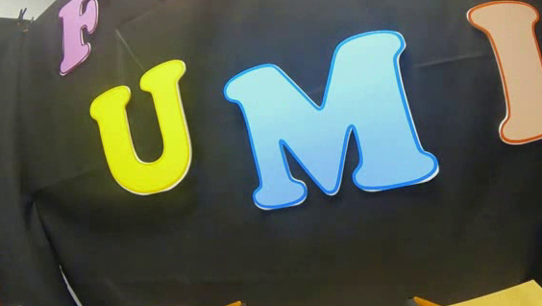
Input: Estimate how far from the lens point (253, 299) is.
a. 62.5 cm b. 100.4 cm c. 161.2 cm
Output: a.
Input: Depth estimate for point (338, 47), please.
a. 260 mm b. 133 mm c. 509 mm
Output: c.
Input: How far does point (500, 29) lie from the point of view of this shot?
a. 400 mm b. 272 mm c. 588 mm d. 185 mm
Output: a.
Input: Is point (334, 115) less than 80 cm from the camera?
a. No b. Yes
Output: b.
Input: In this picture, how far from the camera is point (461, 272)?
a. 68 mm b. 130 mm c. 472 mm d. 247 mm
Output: c.
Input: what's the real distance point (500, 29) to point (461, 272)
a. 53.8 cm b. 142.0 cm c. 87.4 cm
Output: a.
